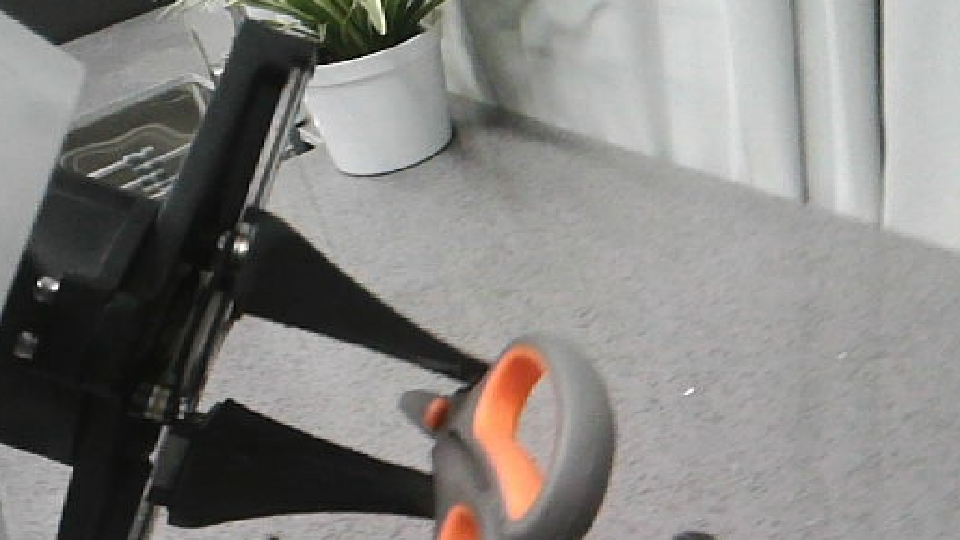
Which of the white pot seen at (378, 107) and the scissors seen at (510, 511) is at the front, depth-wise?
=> scissors
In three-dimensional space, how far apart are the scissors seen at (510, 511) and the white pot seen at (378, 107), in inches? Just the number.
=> 33.8
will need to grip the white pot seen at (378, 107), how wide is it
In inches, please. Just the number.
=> 5.8
